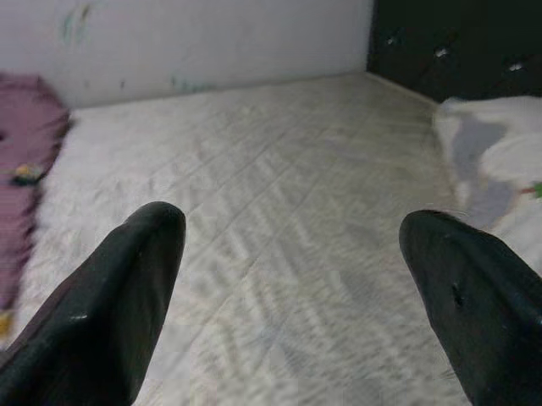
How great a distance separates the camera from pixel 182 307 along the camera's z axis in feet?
1.68

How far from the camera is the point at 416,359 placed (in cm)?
43.4

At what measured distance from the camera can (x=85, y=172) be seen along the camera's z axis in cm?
84.9

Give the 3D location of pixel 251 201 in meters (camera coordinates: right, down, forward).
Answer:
(-0.042, -0.005, 0.726)

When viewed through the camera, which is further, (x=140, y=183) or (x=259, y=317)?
(x=140, y=183)

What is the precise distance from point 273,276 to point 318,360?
0.15 meters

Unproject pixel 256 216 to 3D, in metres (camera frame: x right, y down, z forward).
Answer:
(-0.031, 0.024, 0.684)

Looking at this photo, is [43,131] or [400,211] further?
[43,131]

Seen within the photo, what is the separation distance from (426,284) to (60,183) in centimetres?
89.9

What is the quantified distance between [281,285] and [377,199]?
12.32 inches

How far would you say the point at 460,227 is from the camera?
0.257 ft

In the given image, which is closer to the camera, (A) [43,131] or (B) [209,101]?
(A) [43,131]

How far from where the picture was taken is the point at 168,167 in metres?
0.85

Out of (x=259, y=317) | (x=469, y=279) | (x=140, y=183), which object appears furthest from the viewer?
(x=140, y=183)

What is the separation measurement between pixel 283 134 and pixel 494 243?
37.13 inches

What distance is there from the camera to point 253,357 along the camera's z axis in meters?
0.44

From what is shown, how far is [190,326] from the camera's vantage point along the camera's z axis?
19.09 inches

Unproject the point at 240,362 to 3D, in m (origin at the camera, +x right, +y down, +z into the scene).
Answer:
(-0.040, 0.202, 0.438)

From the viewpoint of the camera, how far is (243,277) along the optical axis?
1.816 ft

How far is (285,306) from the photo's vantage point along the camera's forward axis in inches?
19.94

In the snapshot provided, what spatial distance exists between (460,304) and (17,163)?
988 mm

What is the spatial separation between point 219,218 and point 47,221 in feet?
1.16

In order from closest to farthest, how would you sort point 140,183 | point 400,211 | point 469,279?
point 469,279 → point 400,211 → point 140,183
